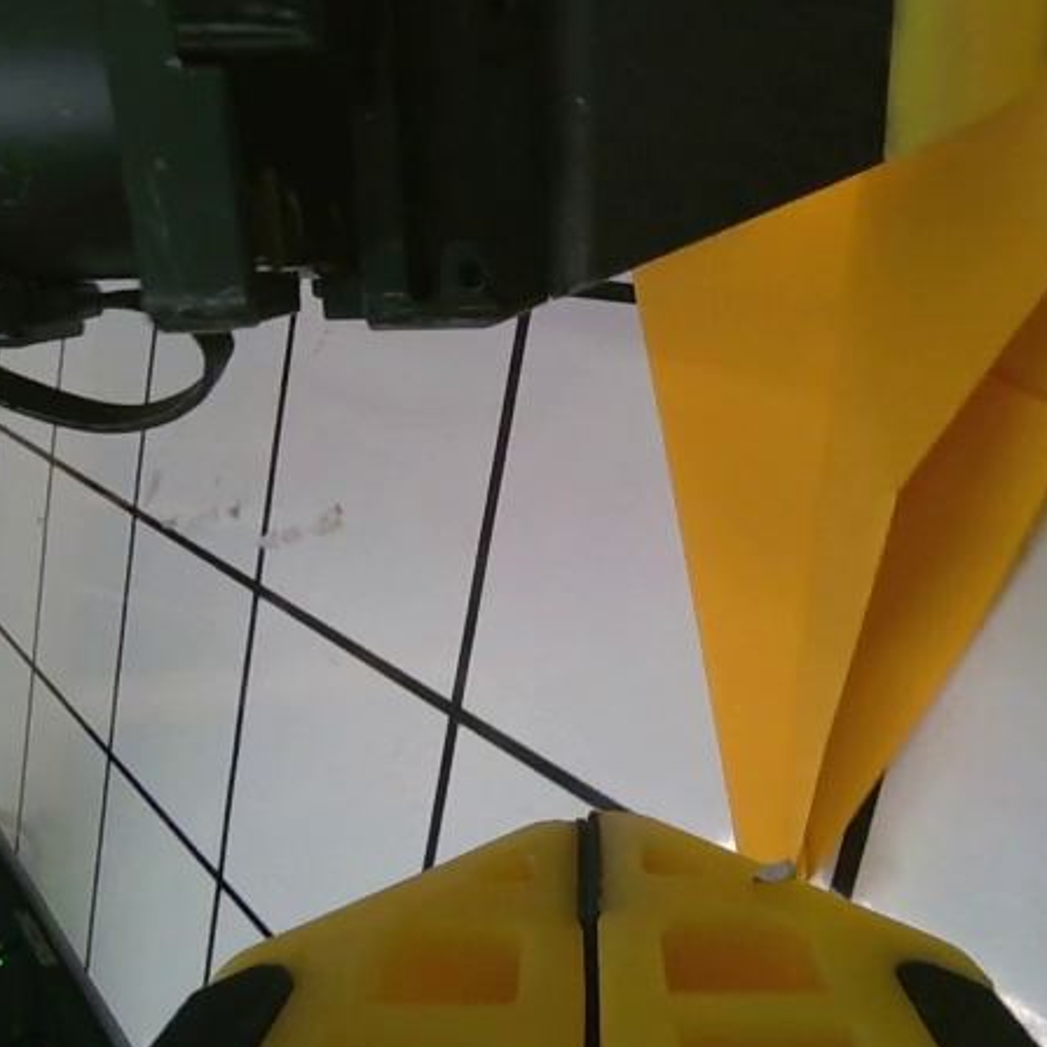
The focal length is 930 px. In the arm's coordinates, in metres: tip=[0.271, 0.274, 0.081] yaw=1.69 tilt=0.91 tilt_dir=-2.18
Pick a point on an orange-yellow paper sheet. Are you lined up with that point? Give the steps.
Orange-yellow paper sheet: pixel (877, 354)
Spot straight below the gripper: (897, 772)
Gap right in the picture ≈ 0.003 m
Gap up in the picture ≈ 0.064 m
Picture right, in the arm's axes = (cos(yaw), sin(yaw)) = (cos(1.69), sin(1.69)) = (-0.119, 0.993)
Picture up, in the arm's axes = (-sin(yaw), cos(yaw)) = (-0.993, -0.119)
Move = gap right · picture right + gap up · picture up = 0.003 · (-0.119, 0.993) + 0.064 · (-0.993, -0.119) = (-0.064, -0.005) m
Goal = tip + move = (0.271, 0.274) + (-0.064, -0.005) = (0.207, 0.269) m
Distance to move = √((-0.064)² + (-0.005)²) = 0.064 m
Lined up (within 0.02 m)? 0.064 ≥ 0.02, so no
